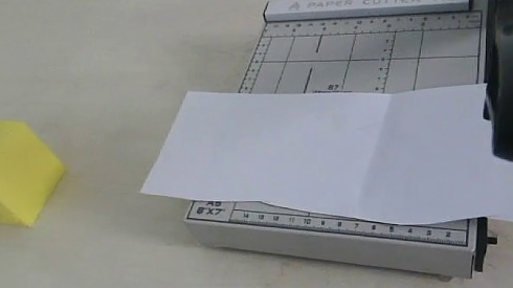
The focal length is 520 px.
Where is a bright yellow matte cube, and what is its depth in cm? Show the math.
Position in the image: (6, 173)
Opposite edges: (4, 222), (9, 122)
Span in the image = sqrt((9 - 4)^2 + (222 - 122)^2) = 100 px
Real span ≈ 8.0 cm
Depth = focal length * real span / span in the image = 520 * 8.0 / 100 = 41.6 cm
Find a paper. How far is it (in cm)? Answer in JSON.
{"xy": [404, 157], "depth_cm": 31.7}
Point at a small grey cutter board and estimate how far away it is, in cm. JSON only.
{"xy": [391, 44], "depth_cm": 38.7}
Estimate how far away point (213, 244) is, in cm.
35.0
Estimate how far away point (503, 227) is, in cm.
31.7
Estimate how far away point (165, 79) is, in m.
0.493
